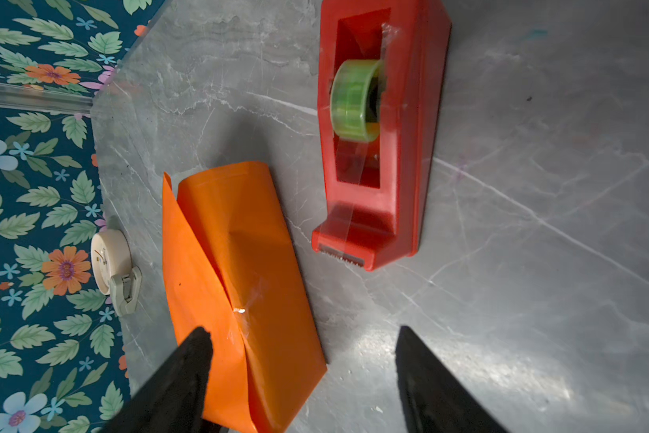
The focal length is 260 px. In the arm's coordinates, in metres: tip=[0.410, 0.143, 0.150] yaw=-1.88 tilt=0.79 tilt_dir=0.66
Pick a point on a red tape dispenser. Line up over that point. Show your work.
Red tape dispenser: pixel (385, 22)
Going straight down, the gripper lands at: (412, 256)
Error right in the image ≈ 0.005 m (as if seen from straight overhead; perspective puts the point's pixel left of the landing spot)
Error up in the image ≈ 0.128 m
Image right, in the arm's axes = (cos(yaw), sin(yaw)) = (cos(-1.88), sin(-1.88)) = (-0.304, -0.953)
Image up, in the arm's axes = (-sin(yaw), cos(yaw)) = (0.953, -0.304)
Move = error right * image right + error up * image up = 0.005 * (-0.304, -0.953) + 0.128 * (0.953, -0.304) = (0.120, -0.044) m
Goal = tip + move = (0.410, 0.143) + (0.120, -0.044) = (0.530, 0.099) m
Length of the move = sqrt(0.120^2 + (-0.044)^2) = 0.128 m
Already lined up (within 0.02 m)? 0.128 >= 0.02, so no
